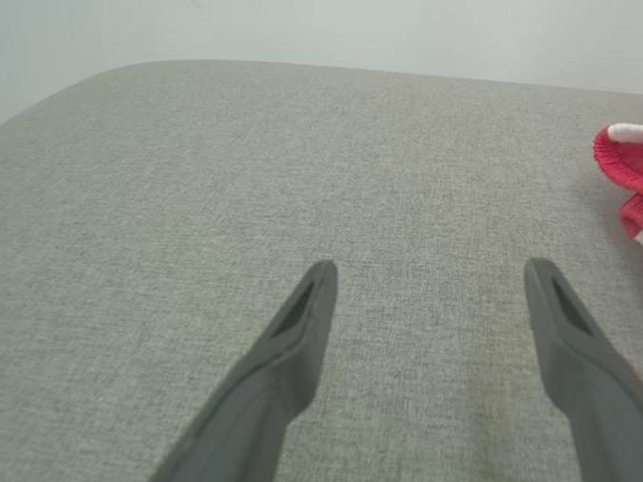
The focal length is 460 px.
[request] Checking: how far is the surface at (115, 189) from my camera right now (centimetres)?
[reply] About 26.7 centimeters
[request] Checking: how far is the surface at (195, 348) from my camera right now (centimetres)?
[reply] About 17.8 centimeters
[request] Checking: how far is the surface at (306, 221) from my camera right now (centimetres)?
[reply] About 22.2 centimeters
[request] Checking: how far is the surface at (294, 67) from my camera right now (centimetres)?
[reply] About 40.2 centimeters
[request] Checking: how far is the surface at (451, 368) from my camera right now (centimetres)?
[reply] About 15.4 centimeters
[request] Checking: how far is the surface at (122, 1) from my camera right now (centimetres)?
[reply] About 61.6 centimeters
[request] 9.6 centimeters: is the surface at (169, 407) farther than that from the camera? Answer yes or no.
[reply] Yes
